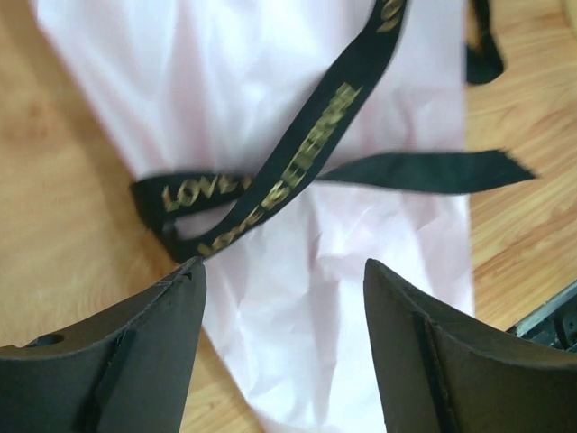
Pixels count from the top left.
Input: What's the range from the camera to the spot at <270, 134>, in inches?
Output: 7.6 in
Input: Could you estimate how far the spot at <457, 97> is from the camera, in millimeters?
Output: 240 mm
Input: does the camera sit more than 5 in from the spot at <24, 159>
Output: yes
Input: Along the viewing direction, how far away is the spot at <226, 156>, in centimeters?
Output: 18.6 cm
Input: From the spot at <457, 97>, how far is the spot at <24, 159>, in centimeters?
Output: 25.0 cm
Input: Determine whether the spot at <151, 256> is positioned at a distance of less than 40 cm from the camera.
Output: yes
